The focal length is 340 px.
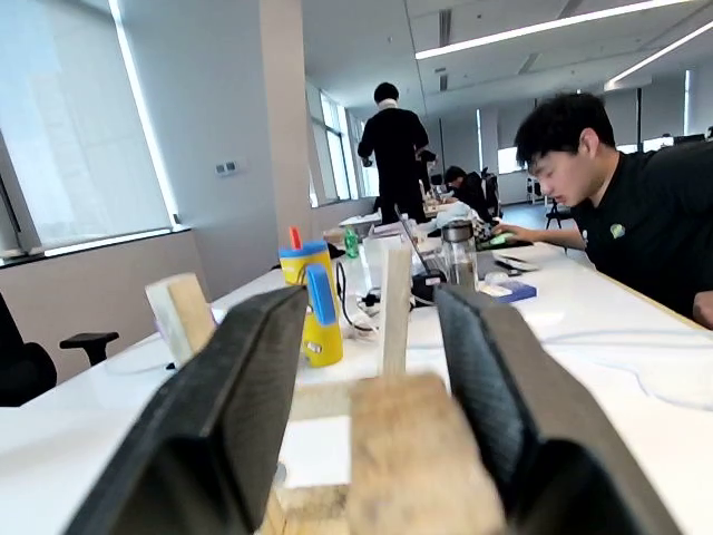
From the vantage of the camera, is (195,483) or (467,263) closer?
(195,483)

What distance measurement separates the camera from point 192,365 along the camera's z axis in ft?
0.200

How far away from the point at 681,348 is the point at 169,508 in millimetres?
613

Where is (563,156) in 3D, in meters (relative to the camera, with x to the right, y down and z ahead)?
(0.477, -0.301, 0.808)

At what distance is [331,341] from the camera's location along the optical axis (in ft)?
1.902

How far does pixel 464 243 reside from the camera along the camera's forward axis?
2.261 ft

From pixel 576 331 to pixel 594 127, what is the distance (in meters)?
0.542

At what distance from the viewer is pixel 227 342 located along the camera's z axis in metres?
0.065

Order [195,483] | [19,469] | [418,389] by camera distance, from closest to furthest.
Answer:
1. [195,483]
2. [418,389]
3. [19,469]

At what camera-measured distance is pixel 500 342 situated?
0.203ft

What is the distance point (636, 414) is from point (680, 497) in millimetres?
110

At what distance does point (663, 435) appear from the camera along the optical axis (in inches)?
12.70

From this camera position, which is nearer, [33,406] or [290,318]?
[290,318]

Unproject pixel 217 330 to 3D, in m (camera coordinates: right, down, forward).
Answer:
(-0.029, 0.010, 0.068)

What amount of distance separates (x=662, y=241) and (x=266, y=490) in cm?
94.7

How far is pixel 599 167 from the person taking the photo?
0.812 m

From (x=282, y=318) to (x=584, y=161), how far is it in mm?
954

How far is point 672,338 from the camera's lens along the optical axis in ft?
1.581

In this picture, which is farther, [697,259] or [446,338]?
[697,259]

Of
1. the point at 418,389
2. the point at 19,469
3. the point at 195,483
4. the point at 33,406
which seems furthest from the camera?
the point at 33,406

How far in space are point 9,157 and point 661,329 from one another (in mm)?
2421

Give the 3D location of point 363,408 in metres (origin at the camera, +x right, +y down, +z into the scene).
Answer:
(0.000, 0.029, 0.078)

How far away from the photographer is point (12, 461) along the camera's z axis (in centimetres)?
43.1
